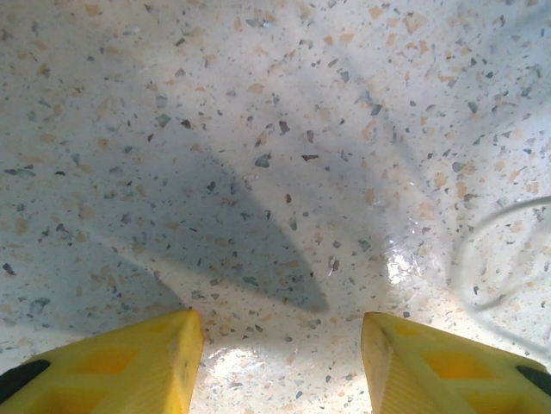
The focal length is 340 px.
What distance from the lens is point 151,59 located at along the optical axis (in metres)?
0.079

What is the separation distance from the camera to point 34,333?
0.294 feet

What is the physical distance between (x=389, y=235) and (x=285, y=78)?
0.050 meters

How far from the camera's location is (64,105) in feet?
0.261

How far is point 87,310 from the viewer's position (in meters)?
0.090

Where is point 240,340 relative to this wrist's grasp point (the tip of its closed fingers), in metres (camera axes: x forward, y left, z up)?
(0.002, 0.011, -0.004)

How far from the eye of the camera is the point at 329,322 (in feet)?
0.315

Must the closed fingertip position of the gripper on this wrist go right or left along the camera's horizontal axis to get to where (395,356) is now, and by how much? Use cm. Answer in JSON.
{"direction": "right", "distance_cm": 2.4}

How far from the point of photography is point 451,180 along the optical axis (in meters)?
0.091

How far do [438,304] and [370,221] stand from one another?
3.4 centimetres

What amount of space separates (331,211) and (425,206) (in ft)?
0.086

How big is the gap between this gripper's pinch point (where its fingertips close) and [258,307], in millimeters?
9

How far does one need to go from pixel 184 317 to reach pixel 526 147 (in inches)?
4.01

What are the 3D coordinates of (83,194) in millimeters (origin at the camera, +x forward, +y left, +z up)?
(84, 48, 3)

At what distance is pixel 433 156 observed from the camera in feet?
0.293

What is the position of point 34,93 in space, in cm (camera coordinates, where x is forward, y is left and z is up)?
(7.8, 5.7, 2.7)

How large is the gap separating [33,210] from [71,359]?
0.132ft

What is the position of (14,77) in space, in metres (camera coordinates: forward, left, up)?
(0.077, 0.061, 0.030)

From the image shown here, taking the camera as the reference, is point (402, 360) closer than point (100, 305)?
Yes

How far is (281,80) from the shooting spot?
8.2cm

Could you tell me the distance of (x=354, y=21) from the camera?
0.081 meters

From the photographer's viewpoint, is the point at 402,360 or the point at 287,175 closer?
the point at 402,360
